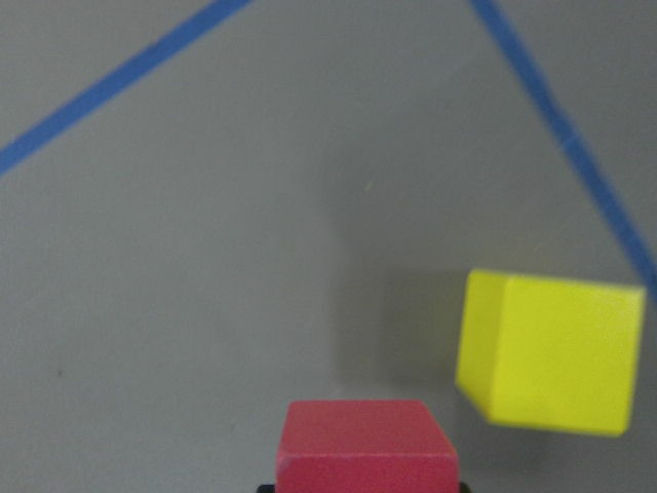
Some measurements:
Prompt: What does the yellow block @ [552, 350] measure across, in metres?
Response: 0.070 metres.

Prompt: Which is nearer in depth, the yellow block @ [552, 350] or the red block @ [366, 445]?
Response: The red block.

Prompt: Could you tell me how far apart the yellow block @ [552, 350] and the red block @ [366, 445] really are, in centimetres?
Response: 7.7 centimetres.

